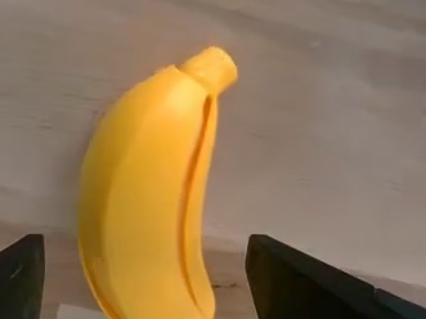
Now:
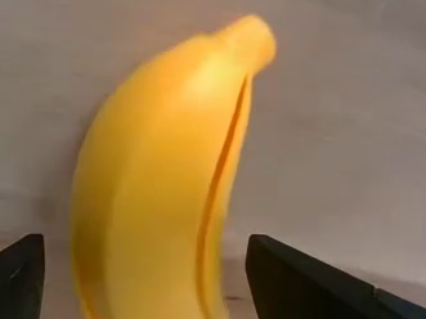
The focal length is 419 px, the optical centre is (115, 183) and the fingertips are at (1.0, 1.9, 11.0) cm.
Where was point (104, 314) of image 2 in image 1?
[108, 291]
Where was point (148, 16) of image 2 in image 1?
[132, 49]
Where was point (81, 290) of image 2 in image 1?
[87, 270]
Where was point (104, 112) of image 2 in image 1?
[102, 127]
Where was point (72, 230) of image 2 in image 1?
[78, 224]
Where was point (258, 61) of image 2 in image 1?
[222, 83]
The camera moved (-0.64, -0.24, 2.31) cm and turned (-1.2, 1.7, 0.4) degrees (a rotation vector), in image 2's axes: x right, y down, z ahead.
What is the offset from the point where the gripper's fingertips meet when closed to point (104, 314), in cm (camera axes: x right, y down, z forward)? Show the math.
In image 1: (108, 291)
Lens distortion: small
Without the rotation = (108, 291) rotated by (1.2, -1.7, -0.4) degrees = (96, 282)
Parallax in y = 282 - 314 = -32 px
Pixels from centre = 282 - 183 = 99 px
Depth = (focal length × move down - pixels from centre × move ahead) / parallax = (419 × (-0.24) - 99 × 2.31) / (-32) = (-100.56 - 228.69) / (-32) = -329.25 / (-32) = 10.3 cm
Right of the camera = (x - centre x) × depth / focal length = (104 - 115) × 10.3 / 419 = -0.3 cm
Down from the camera = (y - centre y) × depth / focal length = (314 - 183) × 10.3 / 419 = 3.2 cm
From the fingertips = (right, down, depth) - fingertips = (-0.3, 3.2, 10.3) - (1.0, 1.9, 11.0) = (-1.3, 1.3, -0.7) cm
Between the fingers? maybe
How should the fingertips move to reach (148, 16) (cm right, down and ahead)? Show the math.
In image 1: (132, 49)
Lens distortion: small
Without the rotation = (132, 49) rotated by (1.2, -1.7, -0.4) degrees = (119, 39)
Parallax in x = 119 - 148 = -29 px
Pixels from centre = 119 - 115 = 4 px
Depth = (focal length × move right - pixels from centre × move ahead) / parallax = (419 × (-0.64) - 4 × 2.31) / (-29) = (-268.16 - 9.24) / (-29) = -277.4 / (-29) = 9.6 cm
Right of the camera = (x - centre x) × depth / focal length = (148 - 115) × 9.6 / 419 = 0.8 cm
Down from the camera = (y - centre y) × depth / focal length = (16 - 183) × 9.6 / 419 = -3.8 cm
From the fingertips = (right, down, depth) - fingertips = (0.8, -3.8, 9.6) - (1.0, 1.9, 11.0) = (-0.2, -5.7, -1.4) cm
Between the fingers? no
